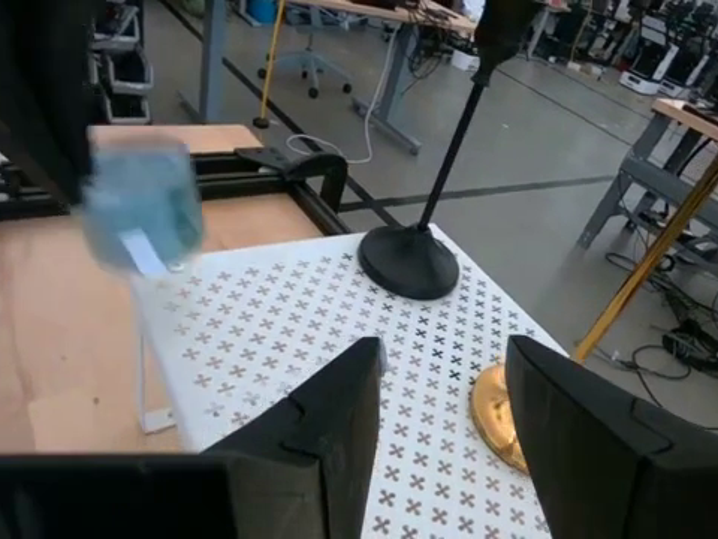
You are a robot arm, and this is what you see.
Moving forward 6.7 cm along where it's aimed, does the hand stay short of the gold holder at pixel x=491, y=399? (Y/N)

Y

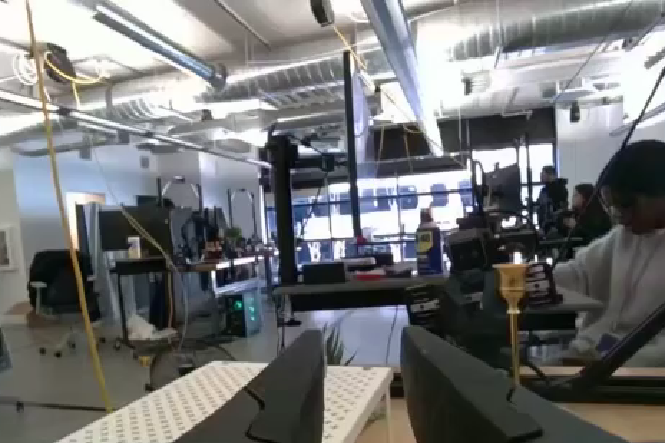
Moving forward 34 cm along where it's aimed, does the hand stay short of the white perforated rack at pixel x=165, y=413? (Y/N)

N

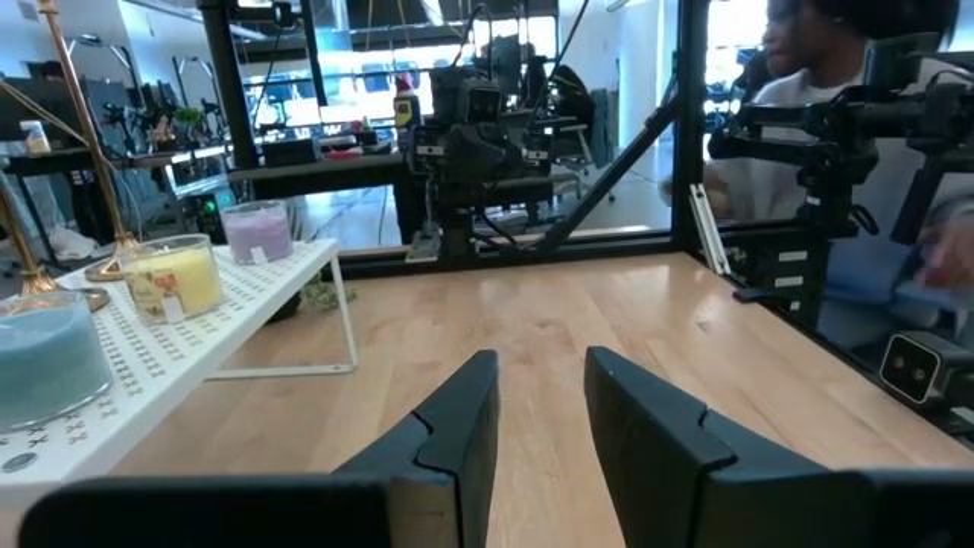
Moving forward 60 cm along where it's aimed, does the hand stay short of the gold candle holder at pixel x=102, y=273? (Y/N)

N

